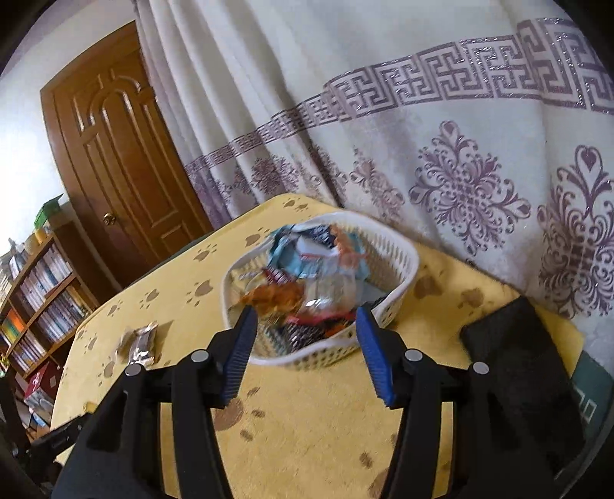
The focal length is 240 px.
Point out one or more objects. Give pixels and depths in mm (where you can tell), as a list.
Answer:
- white lattice basket (407, 261)
- patterned curtain (441, 134): 176 mm
- silvery packet (140, 344): 278 mm

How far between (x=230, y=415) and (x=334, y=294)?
15.7cm

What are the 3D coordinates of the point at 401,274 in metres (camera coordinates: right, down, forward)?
(0.086, 0.020, 0.196)

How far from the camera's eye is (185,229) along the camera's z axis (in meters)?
1.260

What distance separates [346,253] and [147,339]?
31.9 centimetres

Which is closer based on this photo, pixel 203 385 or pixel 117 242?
pixel 203 385

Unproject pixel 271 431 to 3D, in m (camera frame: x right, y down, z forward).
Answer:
(-0.028, 0.154, 0.158)

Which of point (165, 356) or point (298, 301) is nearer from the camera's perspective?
point (298, 301)

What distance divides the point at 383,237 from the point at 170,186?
4.237 feet

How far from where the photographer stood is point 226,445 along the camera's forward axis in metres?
0.152

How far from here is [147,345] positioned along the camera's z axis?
0.908ft

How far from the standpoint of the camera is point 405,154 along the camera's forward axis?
0.214 m

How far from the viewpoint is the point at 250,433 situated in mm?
160

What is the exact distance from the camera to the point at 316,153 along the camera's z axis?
0.413m

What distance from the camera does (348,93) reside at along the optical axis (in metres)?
0.194

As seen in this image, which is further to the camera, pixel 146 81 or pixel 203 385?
pixel 146 81

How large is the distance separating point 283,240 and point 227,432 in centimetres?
19.4

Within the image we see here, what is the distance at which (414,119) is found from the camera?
0.189m
